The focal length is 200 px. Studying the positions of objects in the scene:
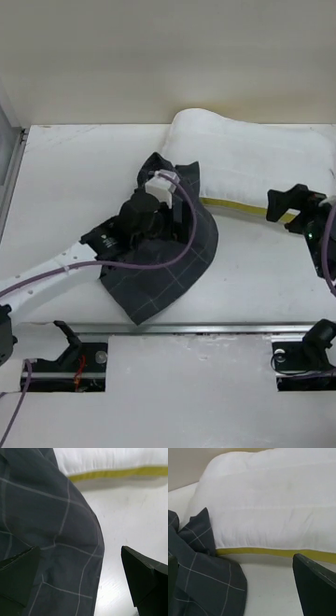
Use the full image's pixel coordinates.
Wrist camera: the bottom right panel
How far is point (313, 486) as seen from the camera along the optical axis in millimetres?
431

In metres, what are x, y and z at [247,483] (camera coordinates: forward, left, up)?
(0.514, 0.013, 0.125)

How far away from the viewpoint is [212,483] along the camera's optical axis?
55.9cm

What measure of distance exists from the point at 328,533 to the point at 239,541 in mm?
186

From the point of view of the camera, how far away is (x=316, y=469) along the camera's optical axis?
454mm

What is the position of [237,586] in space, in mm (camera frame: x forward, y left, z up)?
(434, 33, -120)

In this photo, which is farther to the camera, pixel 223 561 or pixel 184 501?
pixel 184 501

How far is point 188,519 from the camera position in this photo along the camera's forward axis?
20.29 inches

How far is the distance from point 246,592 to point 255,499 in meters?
0.216

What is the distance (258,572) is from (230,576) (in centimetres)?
7.7

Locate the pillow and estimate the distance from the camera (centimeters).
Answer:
(296, 506), 42.2 centimeters

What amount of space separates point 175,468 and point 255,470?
346 millimetres

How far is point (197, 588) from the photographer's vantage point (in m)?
0.404

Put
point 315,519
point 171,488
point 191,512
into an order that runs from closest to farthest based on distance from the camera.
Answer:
1. point 315,519
2. point 191,512
3. point 171,488

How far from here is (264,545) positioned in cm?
42.6

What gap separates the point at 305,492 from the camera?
0.431 meters

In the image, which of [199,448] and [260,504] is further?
[199,448]

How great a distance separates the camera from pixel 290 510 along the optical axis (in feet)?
1.390
